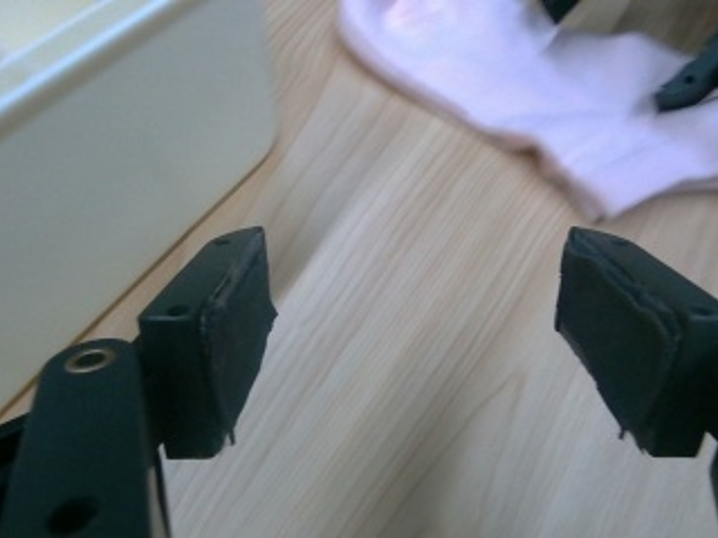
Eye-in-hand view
Input: Where along the depth axis is the point at (342, 406), counting from the camera?
A) 5.6 inches
B) 3.9 inches
C) 1.9 inches
D) 2.8 inches
Output: A
Input: camera to the point at (499, 48) distance pls
A) 4.3 inches
B) 32.4 inches
C) 16.5 inches
D) 8.4 inches
Output: D
Input: How far away does the point at (216, 216) sit from the point where this was shot?
A) 7.1 inches
B) 12.6 inches
C) 22.4 inches
Output: A
Input: Which is further into the scene, the point at (481, 23) or the point at (548, 471)?
A) the point at (548, 471)
B) the point at (481, 23)
Output: B
Input: is the point at (512, 346) further away than 12 inches from cam
A) No
B) Yes
Output: A
